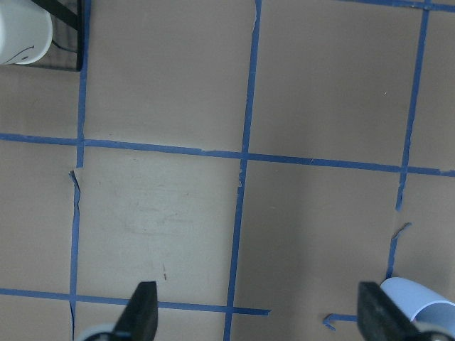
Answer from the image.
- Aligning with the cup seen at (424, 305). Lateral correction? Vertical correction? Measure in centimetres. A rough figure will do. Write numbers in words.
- Right: twenty-two centimetres, then down: thirteen centimetres.
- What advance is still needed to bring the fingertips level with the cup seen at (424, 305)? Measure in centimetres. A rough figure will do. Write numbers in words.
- Twenty-three centimetres.
